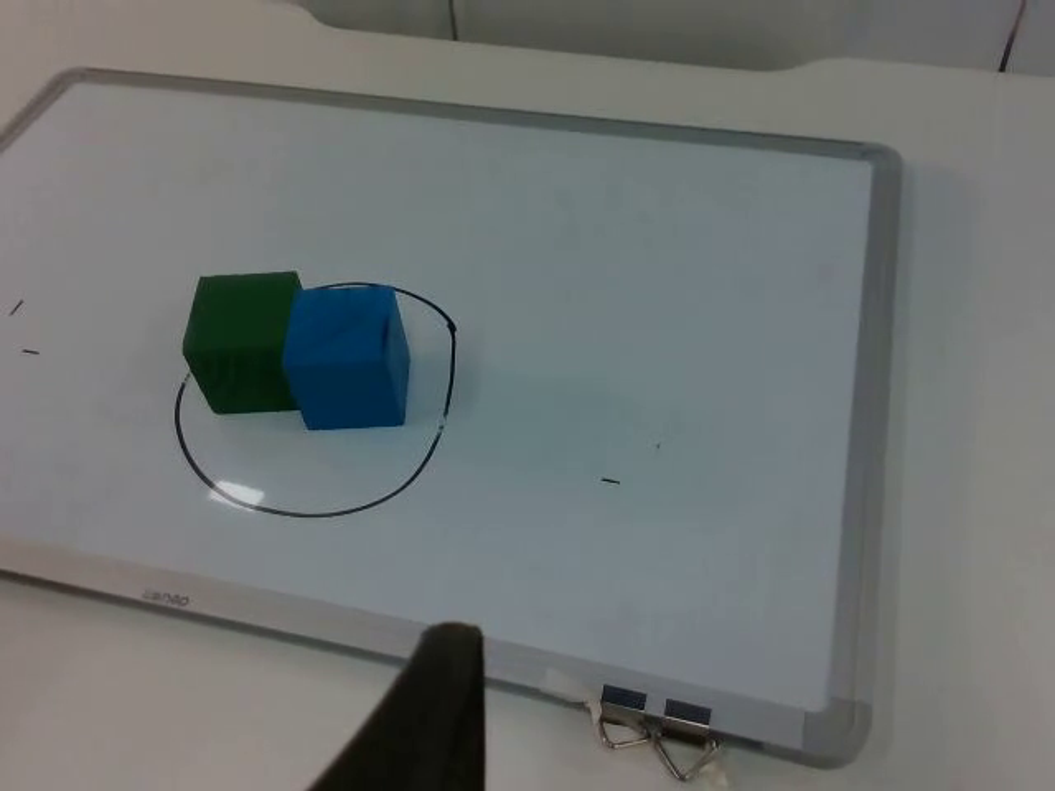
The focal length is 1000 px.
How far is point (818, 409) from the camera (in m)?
0.478
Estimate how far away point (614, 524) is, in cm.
44.2
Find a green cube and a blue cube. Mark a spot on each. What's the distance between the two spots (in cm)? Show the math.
Green cube: at (239, 312), depth ≈ 47.3 cm
Blue cube: at (346, 355), depth ≈ 44.8 cm
Offset across the image ≈ 5.8 cm
Depth offset = 47.3 - 44.8 = 2.5 cm
Straight-line distance = √(offset across the image² + depth offset²) = √(5.8² + 2.5²) = 6.3 cm
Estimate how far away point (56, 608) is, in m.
0.439
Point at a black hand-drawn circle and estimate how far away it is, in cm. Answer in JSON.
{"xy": [452, 330], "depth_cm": 53.0}
